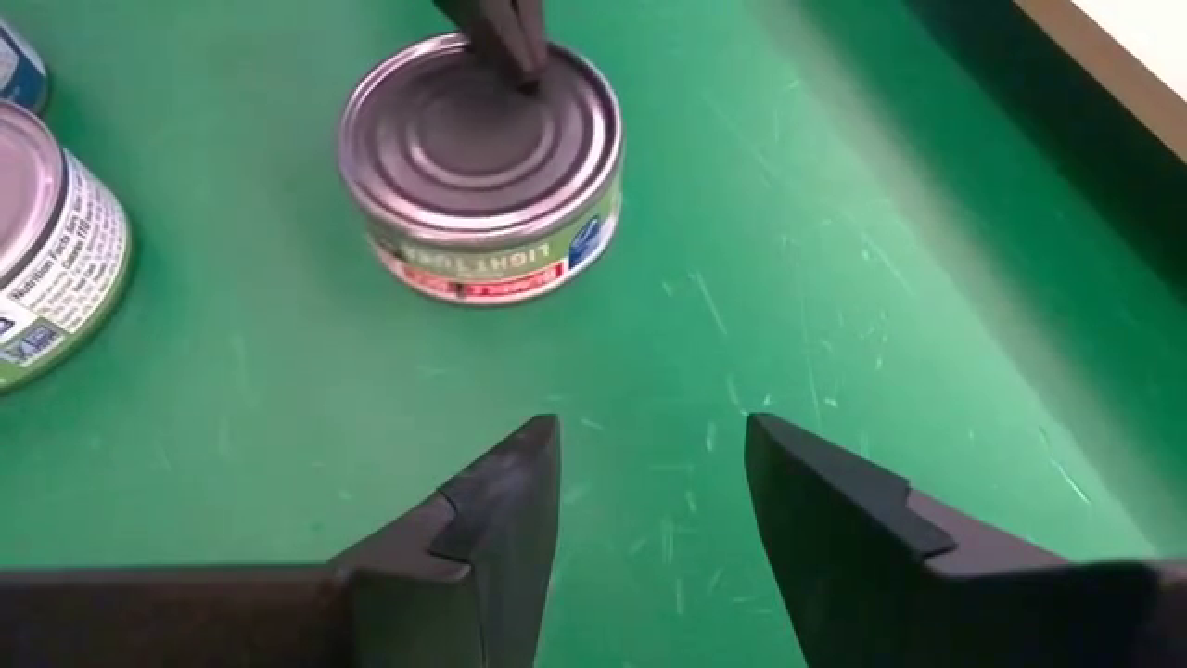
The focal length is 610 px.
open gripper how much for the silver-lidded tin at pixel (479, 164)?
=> 3.1 inches.
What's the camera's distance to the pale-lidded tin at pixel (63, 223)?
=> 6.3 inches.
